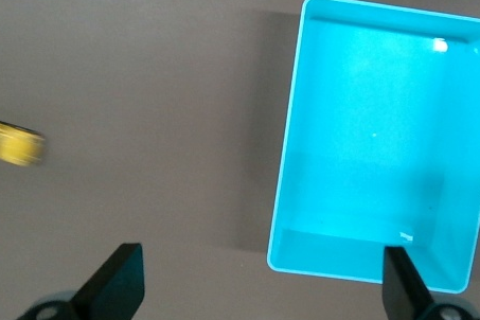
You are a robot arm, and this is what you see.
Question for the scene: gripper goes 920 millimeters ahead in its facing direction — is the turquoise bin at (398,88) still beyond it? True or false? false
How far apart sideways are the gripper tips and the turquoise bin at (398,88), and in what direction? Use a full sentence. The lateral move that lines the hand up with the turquoise bin at (398,88) is 0.158 meters to the right.
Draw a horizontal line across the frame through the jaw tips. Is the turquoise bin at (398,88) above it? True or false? True.
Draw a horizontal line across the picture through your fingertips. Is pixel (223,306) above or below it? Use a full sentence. In the picture, pixel (223,306) is below the fingertips.
